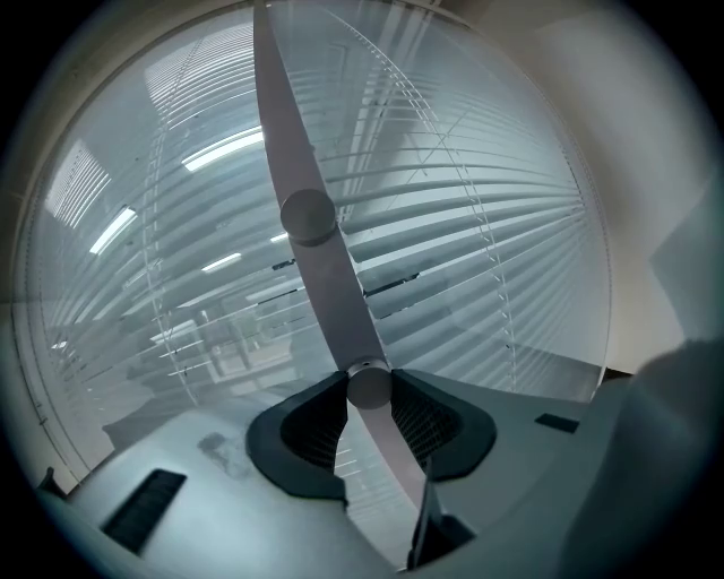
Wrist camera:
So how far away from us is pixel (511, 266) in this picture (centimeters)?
17.1
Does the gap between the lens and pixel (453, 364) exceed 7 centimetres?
Yes.
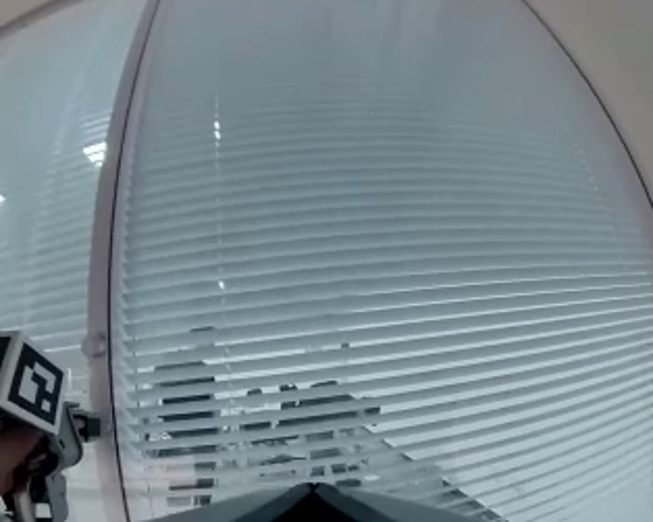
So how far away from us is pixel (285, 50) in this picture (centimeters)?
61.4
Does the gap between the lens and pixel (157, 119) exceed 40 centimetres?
Yes.
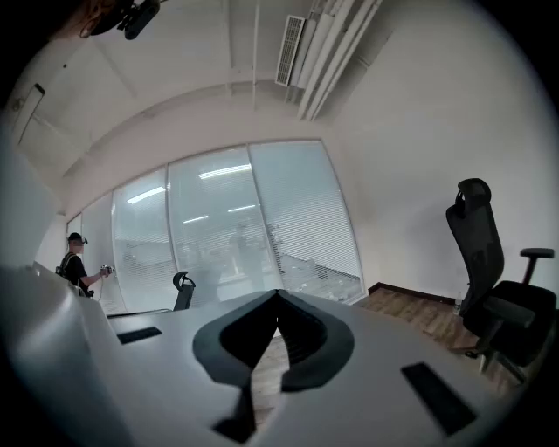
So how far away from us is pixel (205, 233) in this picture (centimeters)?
135.3
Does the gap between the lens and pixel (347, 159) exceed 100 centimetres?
Yes.
